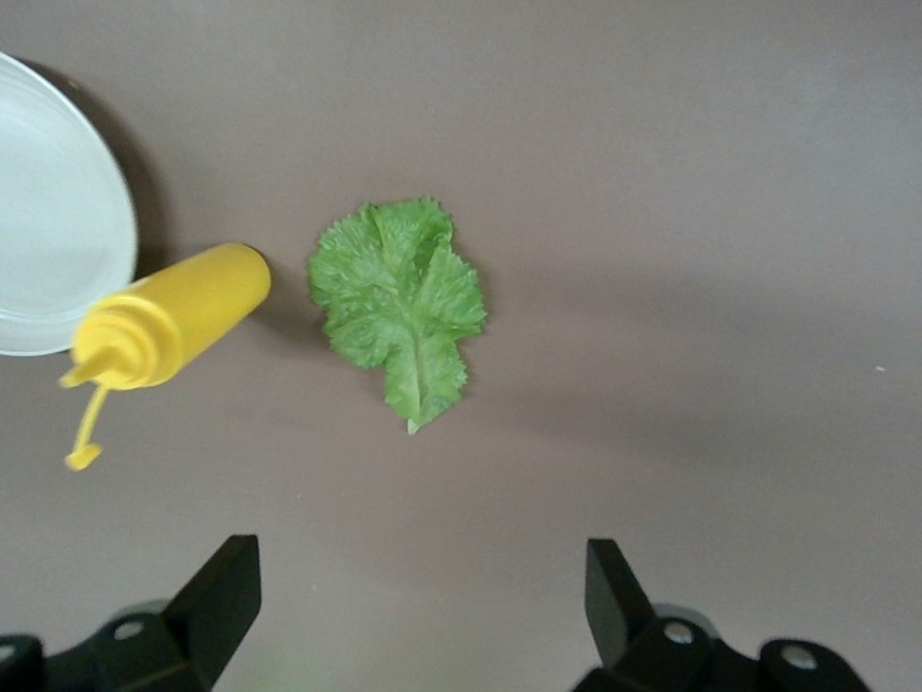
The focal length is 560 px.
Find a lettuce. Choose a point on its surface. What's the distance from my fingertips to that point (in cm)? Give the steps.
Where the fingertips would meet: pixel (427, 551), depth ≈ 16.4 cm
Lettuce: pixel (399, 303), depth ≈ 37.9 cm
Ahead = object depth - fingertip depth = 37.9 - 16.4 = 21.5 cm
Right of the fingertips ≈ -3.3 cm
Down from the fingertips ≈ -9.0 cm
Total distance = √(ahead² + right² + down²) = √(21.5² + (-3.3)² + (-9.0)²) = 23.5 cm
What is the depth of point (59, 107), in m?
0.34
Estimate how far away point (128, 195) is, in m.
0.35
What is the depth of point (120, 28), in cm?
33.8
